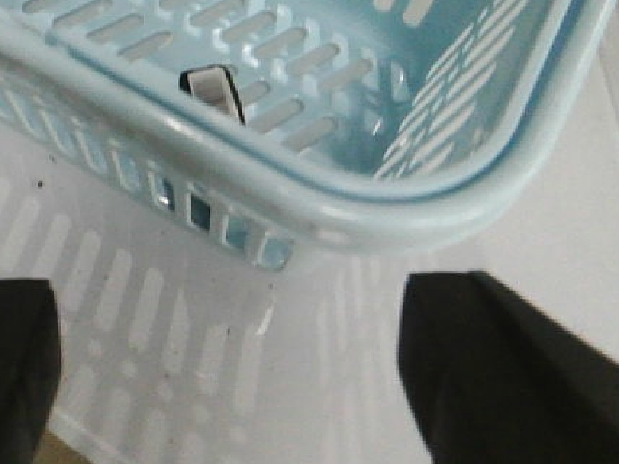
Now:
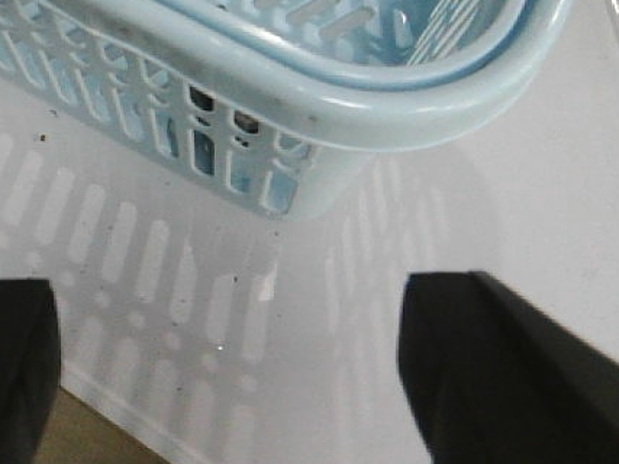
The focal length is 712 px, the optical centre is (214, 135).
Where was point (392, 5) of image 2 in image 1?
[389, 58]
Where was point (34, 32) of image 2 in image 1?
[35, 96]
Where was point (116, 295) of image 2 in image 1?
[109, 343]
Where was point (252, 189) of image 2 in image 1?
[248, 248]
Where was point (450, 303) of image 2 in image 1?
on the gripper
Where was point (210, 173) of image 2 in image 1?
[207, 228]
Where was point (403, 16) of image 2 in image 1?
[401, 71]
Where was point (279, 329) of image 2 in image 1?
[268, 385]
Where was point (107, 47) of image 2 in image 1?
hidden
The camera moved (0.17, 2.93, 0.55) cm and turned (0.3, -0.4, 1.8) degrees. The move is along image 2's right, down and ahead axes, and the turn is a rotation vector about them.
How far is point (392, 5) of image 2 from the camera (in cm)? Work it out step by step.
Match in image 1: (389, 58)
Lens distortion: small
Corrected for the turn = (389, 58) rotated by (-0.3, 0.4, -1.8) degrees = (392, 56)
Parallax in y = 56 - 5 = 51 px
Pixels from centre = 56 - 135 = -79 px
Depth = (focal length * move down - pixels from centre * move ahead) / parallax = (712 * 2.93 - (-79) * 0.55) / 51 = (2086.16 - (-43.45)) / 51 = 2129.61 / 51 = 41.8 cm
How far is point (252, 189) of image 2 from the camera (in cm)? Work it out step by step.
Match in image 1: (248, 248)
Lens distortion: small
Corrected for the turn = (248, 248) rotated by (-0.3, 0.4, -1.8) degrees = (257, 251)
Parallax in y = 251 - 189 = 62 px
Pixels from centre = 251 - 135 = 116 px
Depth = (focal length * move down - pixels from centre * move ahead) / parallax = (712 * 2.93 - 116 * 0.55) / 62 = (2086.16 - 63.8) / 62 = 2022.36 / 62 = 32.6 cm
